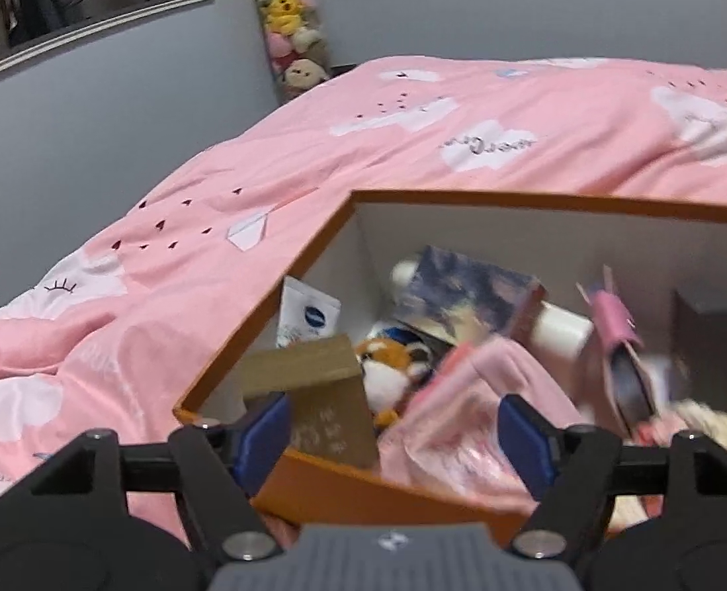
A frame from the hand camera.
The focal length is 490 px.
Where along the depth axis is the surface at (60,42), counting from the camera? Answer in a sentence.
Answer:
The distance from the camera to the surface at (60,42) comes out to 1203 millimeters.
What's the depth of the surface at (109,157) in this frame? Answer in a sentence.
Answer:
The camera is separated from the surface at (109,157) by 1469 millimeters.
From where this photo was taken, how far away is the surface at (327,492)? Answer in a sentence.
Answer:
From the lens, the surface at (327,492) is about 209 millimeters away.
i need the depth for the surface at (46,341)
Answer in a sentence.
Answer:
The z-distance from the camera to the surface at (46,341) is 393 millimeters.
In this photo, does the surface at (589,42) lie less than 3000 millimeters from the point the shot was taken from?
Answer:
yes
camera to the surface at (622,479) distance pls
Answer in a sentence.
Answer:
Seen from the camera, the surface at (622,479) lies at a depth of 80 millimeters.
